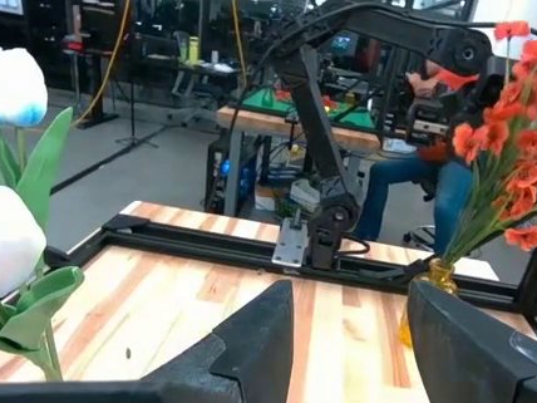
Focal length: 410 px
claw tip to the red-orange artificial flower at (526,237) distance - 39.4 centimeters.
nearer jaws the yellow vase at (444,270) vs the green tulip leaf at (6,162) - The green tulip leaf.
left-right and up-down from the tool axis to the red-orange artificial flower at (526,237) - 21.8 centimeters right; 10.2 centimeters down.
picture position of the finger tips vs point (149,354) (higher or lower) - Higher.
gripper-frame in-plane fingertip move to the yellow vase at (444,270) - 15.7 centimeters right; 17.2 centimeters down.
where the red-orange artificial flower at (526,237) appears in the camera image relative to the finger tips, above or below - Above.
